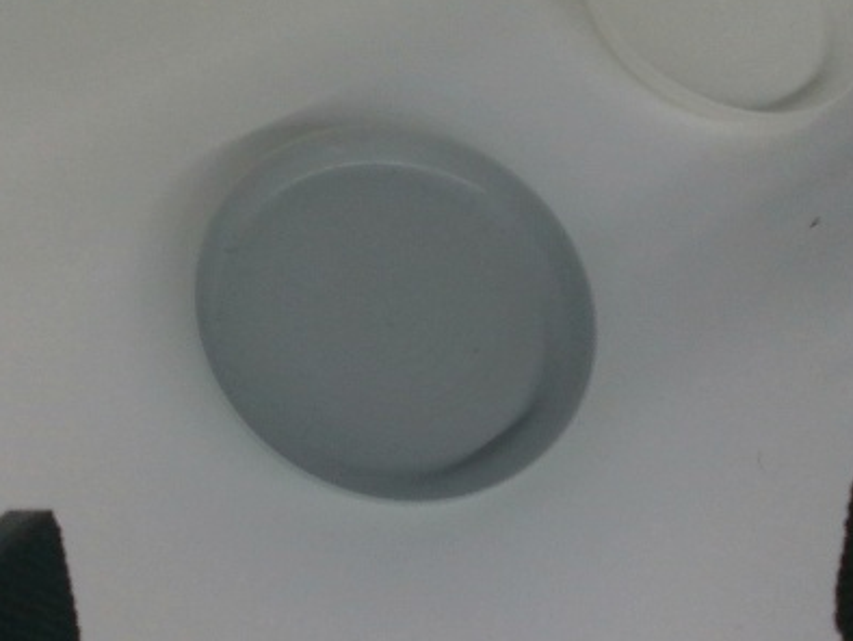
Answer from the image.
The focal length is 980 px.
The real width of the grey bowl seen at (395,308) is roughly seven inches.
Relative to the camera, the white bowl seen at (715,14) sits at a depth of twenty-three inches.
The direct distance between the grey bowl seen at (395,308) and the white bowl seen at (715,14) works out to eleven inches.
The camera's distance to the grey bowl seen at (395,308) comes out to eighteen inches.
